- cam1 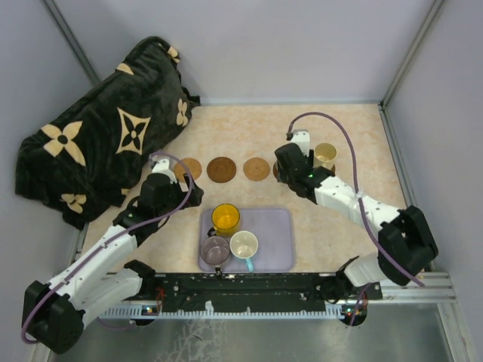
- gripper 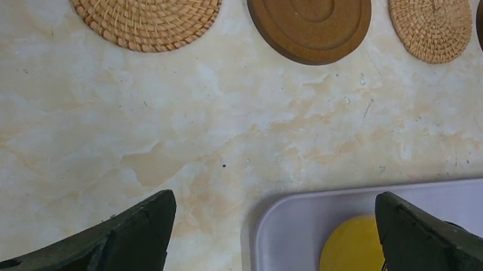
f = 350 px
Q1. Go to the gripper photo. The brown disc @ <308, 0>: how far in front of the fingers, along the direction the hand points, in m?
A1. Close to 0.202 m.

